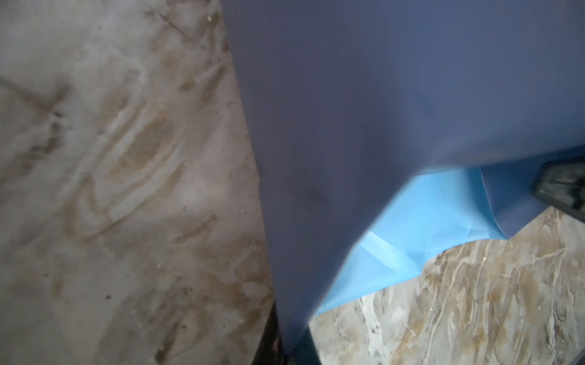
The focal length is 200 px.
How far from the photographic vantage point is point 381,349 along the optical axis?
11.9cm

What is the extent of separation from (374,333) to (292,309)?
0.221ft

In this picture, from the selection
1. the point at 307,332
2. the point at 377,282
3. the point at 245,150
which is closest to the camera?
the point at 307,332

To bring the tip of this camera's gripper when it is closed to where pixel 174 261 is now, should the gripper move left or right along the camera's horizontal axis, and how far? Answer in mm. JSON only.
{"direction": "left", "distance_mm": 45}

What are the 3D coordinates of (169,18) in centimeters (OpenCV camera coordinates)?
(-4.8, -6.6, 8.2)

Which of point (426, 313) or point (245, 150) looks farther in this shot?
point (426, 313)

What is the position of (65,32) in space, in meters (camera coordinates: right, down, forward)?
(-0.078, -0.053, 0.072)

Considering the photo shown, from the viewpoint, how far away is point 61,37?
0.071 metres

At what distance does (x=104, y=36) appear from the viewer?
0.075 m

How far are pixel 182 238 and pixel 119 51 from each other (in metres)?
0.071

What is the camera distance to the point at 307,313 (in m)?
0.082

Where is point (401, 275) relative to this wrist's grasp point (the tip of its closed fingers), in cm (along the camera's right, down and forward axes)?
(6.9, -0.4, 3.0)

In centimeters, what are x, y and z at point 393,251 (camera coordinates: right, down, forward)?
(6.3, 3.2, 12.1)

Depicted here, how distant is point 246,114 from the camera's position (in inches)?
3.63

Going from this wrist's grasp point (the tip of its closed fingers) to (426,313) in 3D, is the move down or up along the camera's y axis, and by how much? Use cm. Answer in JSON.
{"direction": "down", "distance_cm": 2.2}

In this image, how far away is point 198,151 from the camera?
86 mm

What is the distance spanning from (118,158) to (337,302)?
11.6 centimetres

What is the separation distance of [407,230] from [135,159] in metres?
0.142

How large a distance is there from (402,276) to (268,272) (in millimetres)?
85

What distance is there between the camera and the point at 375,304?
0.386ft

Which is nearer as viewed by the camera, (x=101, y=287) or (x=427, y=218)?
(x=101, y=287)

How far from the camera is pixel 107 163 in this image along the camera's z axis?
76 mm

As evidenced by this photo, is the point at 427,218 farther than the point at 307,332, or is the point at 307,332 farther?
the point at 427,218

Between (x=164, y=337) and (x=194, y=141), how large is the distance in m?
0.075

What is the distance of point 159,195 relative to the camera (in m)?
0.081

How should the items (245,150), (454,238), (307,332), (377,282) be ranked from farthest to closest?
(454,238) → (377,282) → (245,150) → (307,332)

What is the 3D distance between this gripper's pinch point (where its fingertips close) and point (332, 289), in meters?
0.028
